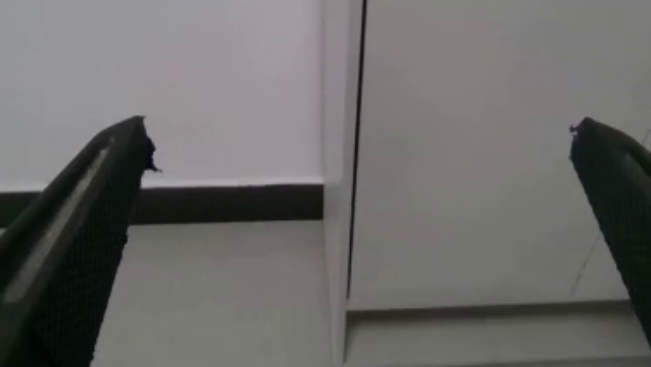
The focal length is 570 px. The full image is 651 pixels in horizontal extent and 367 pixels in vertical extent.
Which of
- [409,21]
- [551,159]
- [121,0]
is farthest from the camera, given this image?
[121,0]

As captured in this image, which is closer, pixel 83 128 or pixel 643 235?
pixel 643 235

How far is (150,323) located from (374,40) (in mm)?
443

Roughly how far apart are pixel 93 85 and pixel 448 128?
0.402 m

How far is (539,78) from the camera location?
37.3 cm

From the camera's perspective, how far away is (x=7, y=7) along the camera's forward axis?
545 millimetres

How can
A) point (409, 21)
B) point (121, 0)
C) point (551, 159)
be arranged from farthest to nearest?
point (121, 0) → point (551, 159) → point (409, 21)

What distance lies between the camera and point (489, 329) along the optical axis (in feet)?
2.063

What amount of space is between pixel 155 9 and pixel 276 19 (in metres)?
0.121

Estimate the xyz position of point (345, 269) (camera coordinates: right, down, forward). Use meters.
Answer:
(0.017, 0.073, 0.485)

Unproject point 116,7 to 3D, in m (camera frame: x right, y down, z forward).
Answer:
(-0.209, -0.175, 0.552)

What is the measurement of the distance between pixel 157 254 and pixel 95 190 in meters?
0.621

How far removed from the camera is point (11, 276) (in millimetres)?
85

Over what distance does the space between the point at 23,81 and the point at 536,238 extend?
538 mm

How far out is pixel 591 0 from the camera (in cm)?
33.8

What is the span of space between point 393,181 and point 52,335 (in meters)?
0.351

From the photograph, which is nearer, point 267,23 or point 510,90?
point 510,90

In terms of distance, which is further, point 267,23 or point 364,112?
point 267,23

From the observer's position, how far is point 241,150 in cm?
67.1

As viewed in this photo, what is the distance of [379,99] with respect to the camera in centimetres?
37.0

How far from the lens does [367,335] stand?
615 mm

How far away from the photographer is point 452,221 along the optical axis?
458 mm

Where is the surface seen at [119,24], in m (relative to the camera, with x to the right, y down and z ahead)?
(-0.209, -0.161, 0.564)
